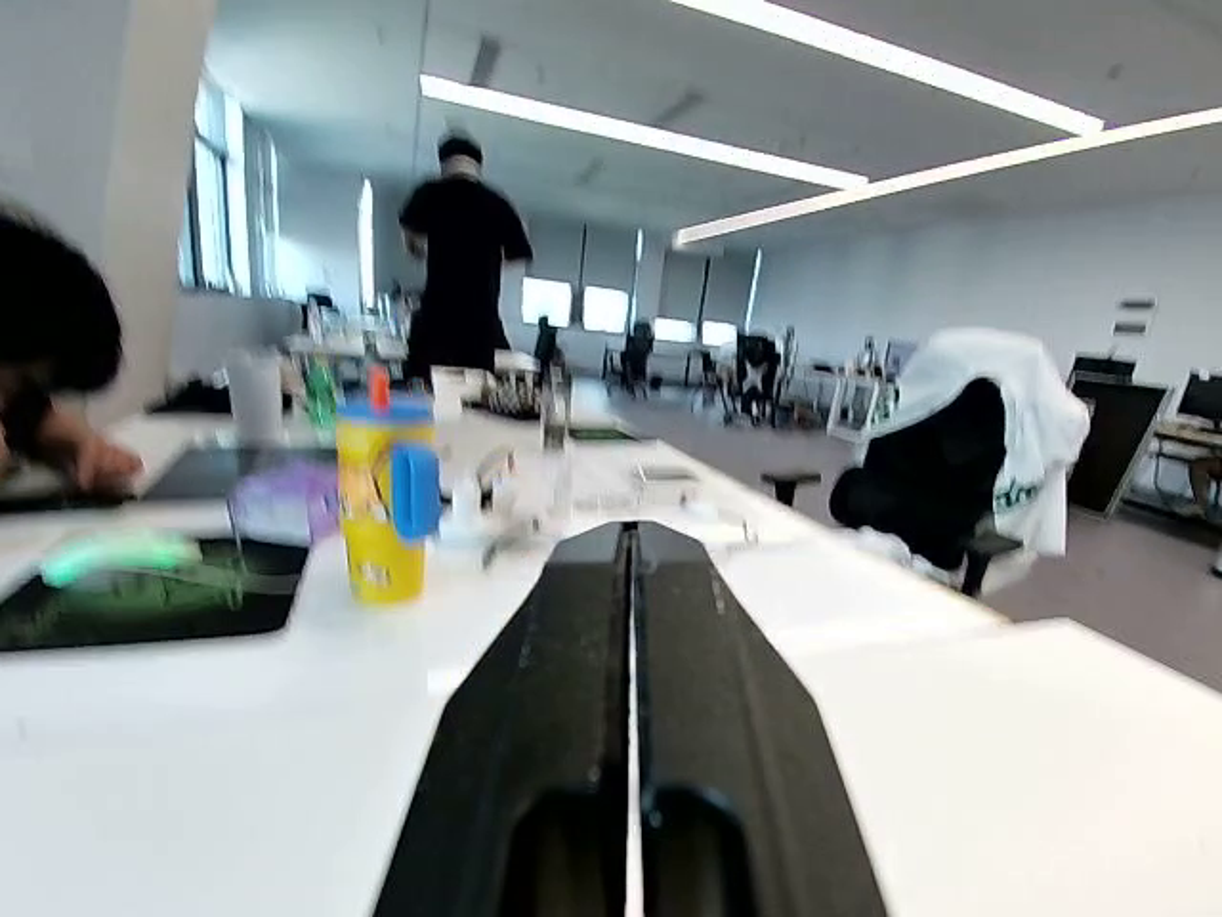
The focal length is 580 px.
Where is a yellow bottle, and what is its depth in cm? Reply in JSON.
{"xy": [384, 440], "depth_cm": 51.9}
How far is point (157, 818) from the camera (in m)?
0.33
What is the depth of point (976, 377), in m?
1.53
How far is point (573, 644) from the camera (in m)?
0.07
